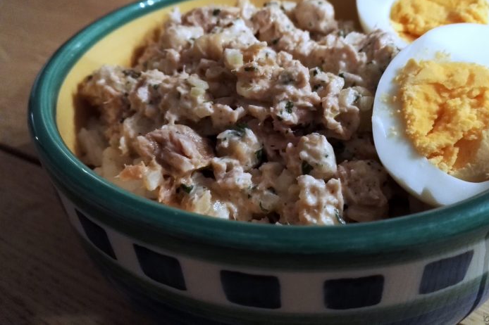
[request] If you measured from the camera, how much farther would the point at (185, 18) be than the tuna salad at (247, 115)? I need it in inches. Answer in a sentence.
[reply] Depth-wise, the point at (185, 18) exceeds the tuna salad at (247, 115) by 1.7 in.
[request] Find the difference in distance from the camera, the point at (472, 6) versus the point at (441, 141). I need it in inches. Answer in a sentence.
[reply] From the camera, the point at (472, 6) is more distant than the point at (441, 141) by 2.1 in.
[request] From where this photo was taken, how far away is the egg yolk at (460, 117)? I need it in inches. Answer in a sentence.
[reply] The z-distance from the camera to the egg yolk at (460, 117) is 8.0 in.
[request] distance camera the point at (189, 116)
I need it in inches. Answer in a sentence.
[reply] The distance from the camera to the point at (189, 116) is 8.6 in.
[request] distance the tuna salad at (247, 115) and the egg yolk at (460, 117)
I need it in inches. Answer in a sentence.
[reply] In the real scene, the tuna salad at (247, 115) and the egg yolk at (460, 117) are separated by 2.2 in, point to point.
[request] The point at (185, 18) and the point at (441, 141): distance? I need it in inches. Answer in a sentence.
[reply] A straight line from the point at (185, 18) to the point at (441, 141) would be 3.9 in long.
